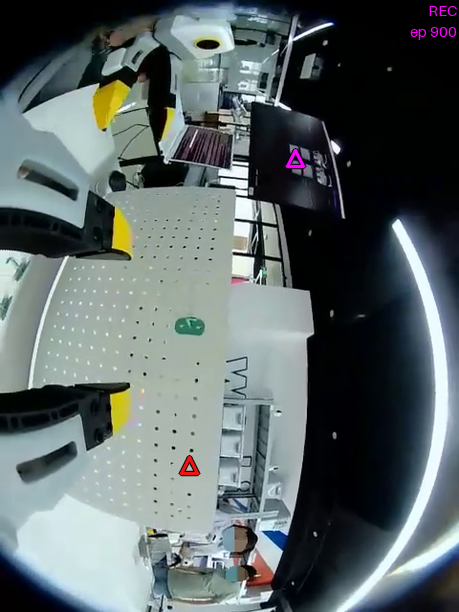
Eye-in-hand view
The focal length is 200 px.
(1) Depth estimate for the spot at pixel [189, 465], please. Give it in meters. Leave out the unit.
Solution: 0.23
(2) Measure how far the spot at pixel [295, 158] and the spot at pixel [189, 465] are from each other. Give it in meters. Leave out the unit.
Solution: 0.90
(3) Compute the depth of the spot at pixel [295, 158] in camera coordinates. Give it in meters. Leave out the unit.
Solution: 0.54
